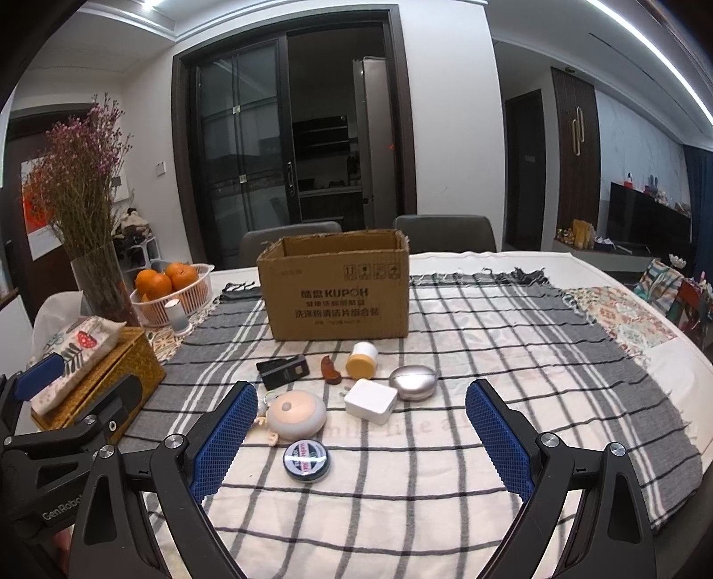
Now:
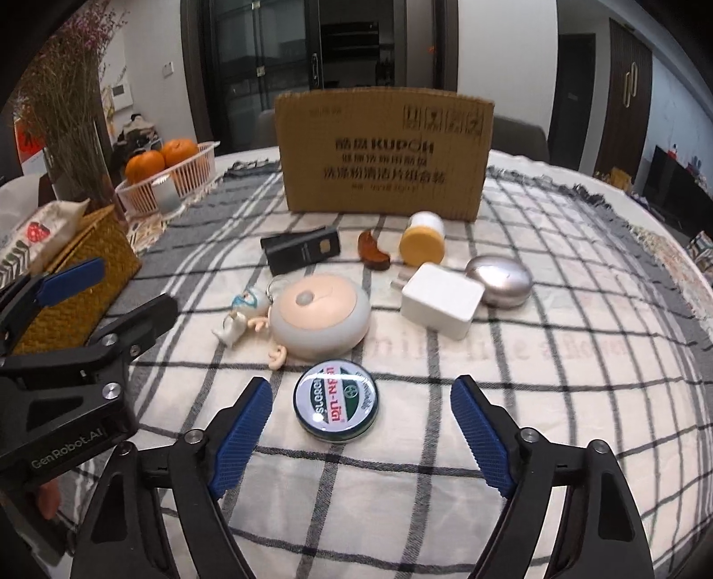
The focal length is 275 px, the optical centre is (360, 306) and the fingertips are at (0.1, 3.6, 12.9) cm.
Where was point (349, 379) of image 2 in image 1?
[312, 449]
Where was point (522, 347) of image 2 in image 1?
[427, 424]
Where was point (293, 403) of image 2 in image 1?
[283, 463]
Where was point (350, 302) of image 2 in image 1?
[312, 407]
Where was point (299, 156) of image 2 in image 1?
[277, 302]
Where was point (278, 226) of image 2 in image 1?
[267, 352]
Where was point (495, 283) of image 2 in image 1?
[408, 386]
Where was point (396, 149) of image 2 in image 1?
[342, 295]
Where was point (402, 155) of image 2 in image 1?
[346, 299]
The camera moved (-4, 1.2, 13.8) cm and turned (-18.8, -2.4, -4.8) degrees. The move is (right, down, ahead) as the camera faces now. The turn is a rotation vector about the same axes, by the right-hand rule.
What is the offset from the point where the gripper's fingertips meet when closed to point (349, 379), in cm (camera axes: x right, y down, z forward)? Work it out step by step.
In image 1: (312, 449)
Lens distortion: too large to triangulate
Depth by eye: about 15.1 cm
Right of the camera = (x - centre x) * depth / focal length = (349 - 360) * 15.1 / 275 = -0.6 cm
Down from the camera = (y - centre y) * depth / focal length = (379 - 306) * 15.1 / 275 = 4.0 cm
Offset = (right, down, depth) - fingertips = (-0.6, 4.0, 15.1) - (0.1, 3.6, 12.9) = (-0.7, 0.4, 2.2) cm
If I closed now, would that point be between the fingertips? no
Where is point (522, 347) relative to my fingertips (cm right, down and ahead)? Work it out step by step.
In image 1: (427, 424)
Lens distortion: too large to triangulate
Depth by eye: about 18.1 cm
Right of the camera: about 12.3 cm
Down from the camera: about 3.1 cm
Offset = (right, down, depth) - fingertips = (12.3, 3.1, 18.1) - (0.1, 3.6, 12.9) = (12.2, -0.5, 5.2) cm
If I closed now, would that point be between the fingertips? no
